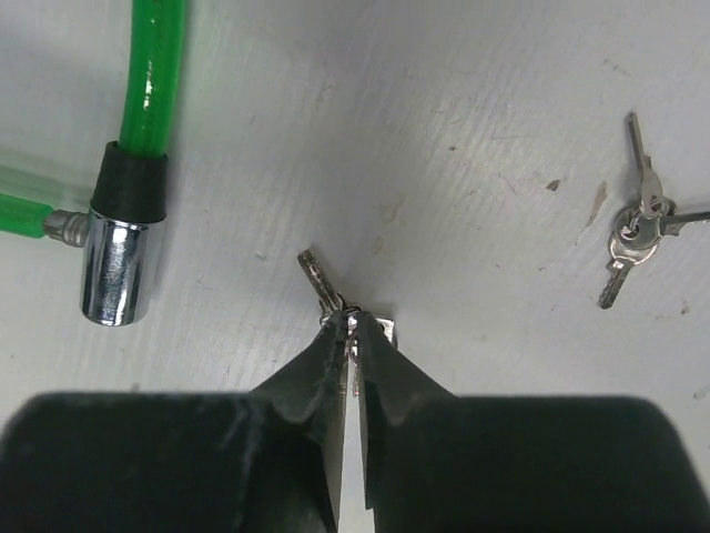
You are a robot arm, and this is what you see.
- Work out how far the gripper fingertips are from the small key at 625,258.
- 9.5 centimeters
